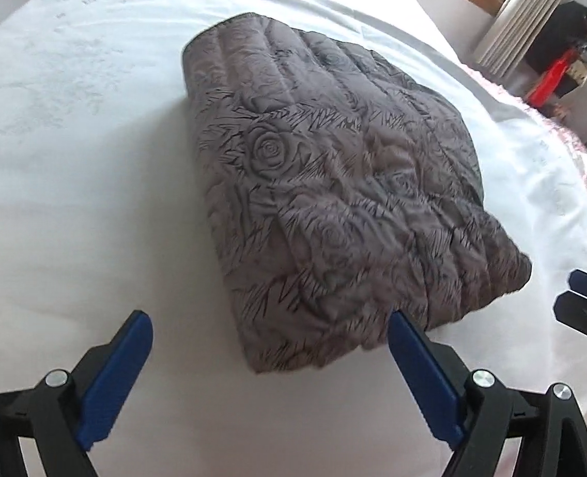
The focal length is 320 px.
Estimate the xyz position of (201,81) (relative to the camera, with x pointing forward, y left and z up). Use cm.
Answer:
(21.9, 7.0, 12.2)

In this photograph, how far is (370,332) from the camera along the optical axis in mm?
159

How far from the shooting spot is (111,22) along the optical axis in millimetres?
333

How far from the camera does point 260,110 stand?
18.6 cm

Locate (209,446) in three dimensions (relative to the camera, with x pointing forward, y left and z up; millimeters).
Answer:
(175, 54, -139)

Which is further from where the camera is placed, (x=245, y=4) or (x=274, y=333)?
(x=245, y=4)

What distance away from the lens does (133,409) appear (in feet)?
0.561

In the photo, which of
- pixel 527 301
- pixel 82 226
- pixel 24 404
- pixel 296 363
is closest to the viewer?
pixel 24 404

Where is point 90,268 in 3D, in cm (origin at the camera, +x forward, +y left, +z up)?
(20.2, 15.0, -2.4)

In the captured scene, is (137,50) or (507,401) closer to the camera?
(507,401)

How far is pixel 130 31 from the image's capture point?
33.1cm

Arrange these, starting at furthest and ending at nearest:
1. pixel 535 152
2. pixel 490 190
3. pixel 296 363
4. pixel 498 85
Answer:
pixel 498 85 > pixel 535 152 > pixel 490 190 > pixel 296 363

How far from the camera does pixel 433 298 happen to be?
0.573 feet

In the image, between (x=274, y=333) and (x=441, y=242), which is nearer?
(x=274, y=333)

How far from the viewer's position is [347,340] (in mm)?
156

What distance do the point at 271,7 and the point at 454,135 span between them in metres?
0.402

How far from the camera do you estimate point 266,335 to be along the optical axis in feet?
0.512

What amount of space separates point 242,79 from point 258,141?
0.194 ft

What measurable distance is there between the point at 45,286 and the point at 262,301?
17.2cm

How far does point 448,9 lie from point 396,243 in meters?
1.869

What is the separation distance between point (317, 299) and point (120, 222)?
0.167 m

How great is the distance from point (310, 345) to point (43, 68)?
0.439 m

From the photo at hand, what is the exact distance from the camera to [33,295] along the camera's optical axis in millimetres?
178
